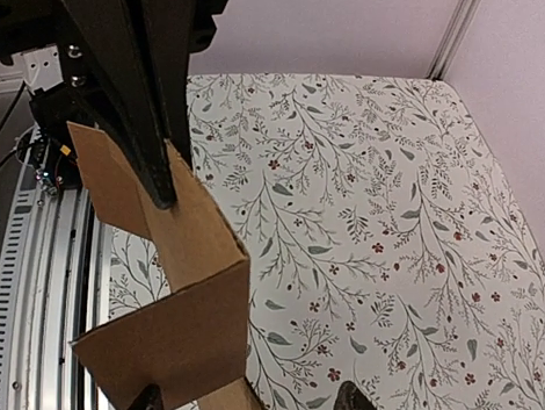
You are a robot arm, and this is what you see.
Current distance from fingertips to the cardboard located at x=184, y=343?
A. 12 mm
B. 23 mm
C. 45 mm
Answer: B
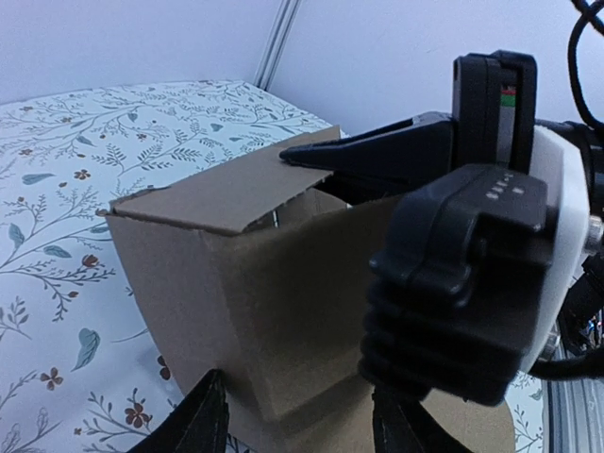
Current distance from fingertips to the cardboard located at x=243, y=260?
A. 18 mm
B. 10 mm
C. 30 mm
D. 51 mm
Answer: D
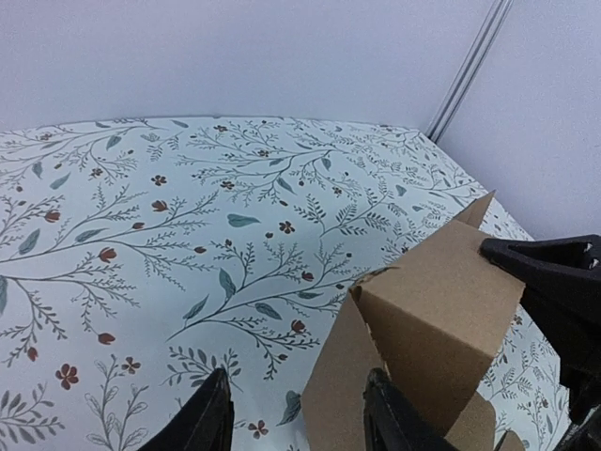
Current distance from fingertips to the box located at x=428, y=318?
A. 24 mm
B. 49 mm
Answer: B
